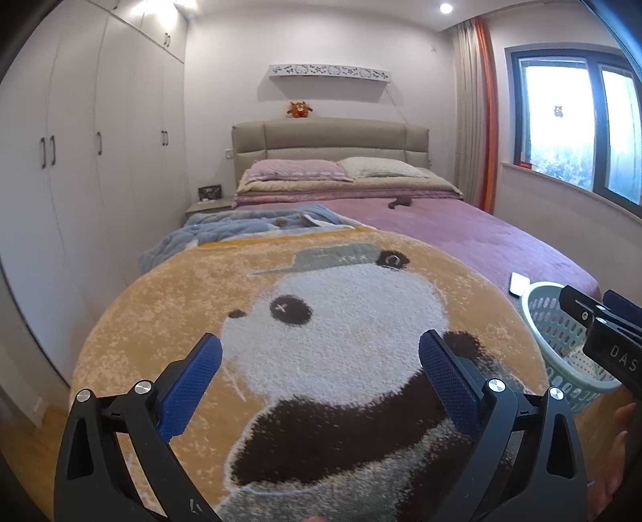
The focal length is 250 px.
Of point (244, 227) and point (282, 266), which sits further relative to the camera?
point (244, 227)

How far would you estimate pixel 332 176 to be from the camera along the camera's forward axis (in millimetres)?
1608

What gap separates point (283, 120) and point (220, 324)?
2.10 metres

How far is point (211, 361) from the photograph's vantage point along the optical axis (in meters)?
0.10

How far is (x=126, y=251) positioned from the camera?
1.08 m

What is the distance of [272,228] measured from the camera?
0.66 m

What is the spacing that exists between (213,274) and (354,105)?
2322 millimetres

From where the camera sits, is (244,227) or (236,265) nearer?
(236,265)

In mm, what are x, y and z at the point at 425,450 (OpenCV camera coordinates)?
(74, 131, 127)

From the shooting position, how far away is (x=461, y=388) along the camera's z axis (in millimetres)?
70

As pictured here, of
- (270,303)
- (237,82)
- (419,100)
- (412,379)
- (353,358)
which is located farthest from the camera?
(419,100)

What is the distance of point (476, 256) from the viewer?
80.5 centimetres

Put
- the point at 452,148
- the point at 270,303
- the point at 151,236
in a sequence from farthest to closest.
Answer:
the point at 452,148 → the point at 151,236 → the point at 270,303

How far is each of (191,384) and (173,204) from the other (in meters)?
2.12

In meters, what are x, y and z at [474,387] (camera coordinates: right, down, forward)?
(0.053, 0.042, 0.066)

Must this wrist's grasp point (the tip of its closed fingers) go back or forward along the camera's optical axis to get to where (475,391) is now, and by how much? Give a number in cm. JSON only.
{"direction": "back", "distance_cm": 6.7}

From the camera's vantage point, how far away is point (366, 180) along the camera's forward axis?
1.63 meters

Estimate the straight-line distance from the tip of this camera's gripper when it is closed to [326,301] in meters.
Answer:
0.16

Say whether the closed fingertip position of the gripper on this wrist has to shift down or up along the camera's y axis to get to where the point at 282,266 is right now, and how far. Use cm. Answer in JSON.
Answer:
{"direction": "up", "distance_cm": 3.4}

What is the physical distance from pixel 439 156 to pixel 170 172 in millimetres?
2659

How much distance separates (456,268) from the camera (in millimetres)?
338

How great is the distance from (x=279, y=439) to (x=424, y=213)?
1384mm

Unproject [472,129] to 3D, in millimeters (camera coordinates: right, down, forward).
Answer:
(1519, -1365, 1847)

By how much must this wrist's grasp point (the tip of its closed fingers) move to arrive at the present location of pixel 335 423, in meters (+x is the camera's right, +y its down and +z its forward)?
(0.011, 0.082, 0.026)

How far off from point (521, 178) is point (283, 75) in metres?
2.29

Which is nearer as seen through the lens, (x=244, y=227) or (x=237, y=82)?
(x=244, y=227)

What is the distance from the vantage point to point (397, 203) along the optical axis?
1.46 metres
